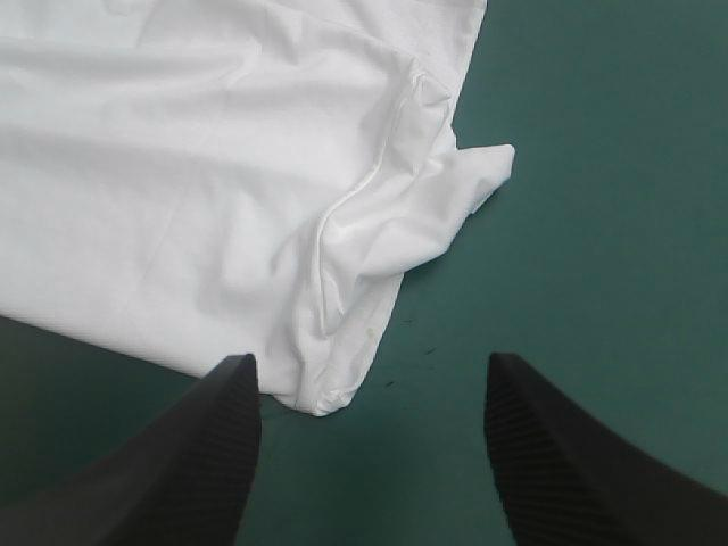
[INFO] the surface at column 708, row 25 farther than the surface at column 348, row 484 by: 9.8 cm.
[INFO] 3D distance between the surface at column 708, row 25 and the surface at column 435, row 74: 21.9 cm.
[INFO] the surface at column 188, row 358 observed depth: 35.2 cm.
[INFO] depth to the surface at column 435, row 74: 41.7 cm.
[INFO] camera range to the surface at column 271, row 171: 38.7 cm.
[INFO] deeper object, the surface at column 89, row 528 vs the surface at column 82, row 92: The surface at column 82, row 92.
